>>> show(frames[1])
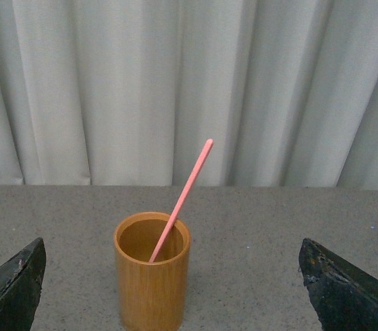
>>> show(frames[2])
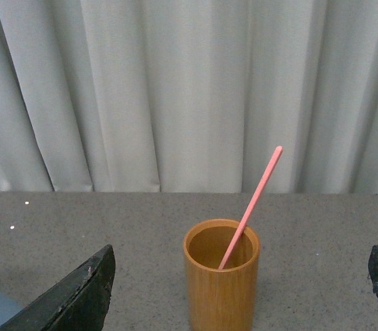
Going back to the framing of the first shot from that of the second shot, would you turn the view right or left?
right
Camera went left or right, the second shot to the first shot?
right
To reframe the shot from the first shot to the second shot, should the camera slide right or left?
left
